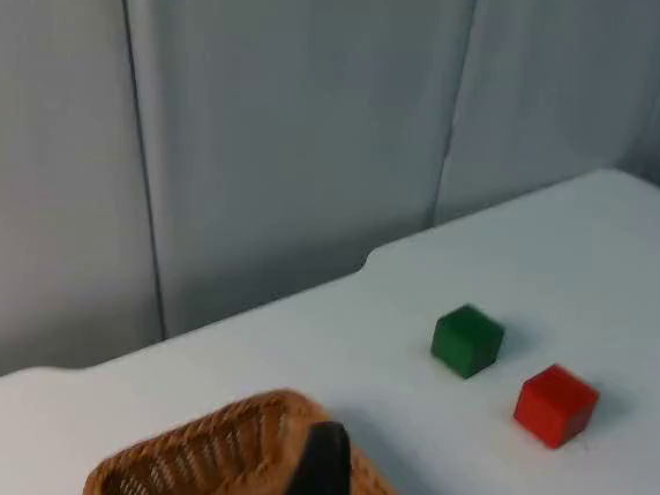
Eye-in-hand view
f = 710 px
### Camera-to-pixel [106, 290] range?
75.2 centimetres

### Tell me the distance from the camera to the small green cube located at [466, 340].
71.5 centimetres

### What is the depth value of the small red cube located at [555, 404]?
64.6 centimetres

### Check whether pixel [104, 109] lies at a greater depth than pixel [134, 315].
no

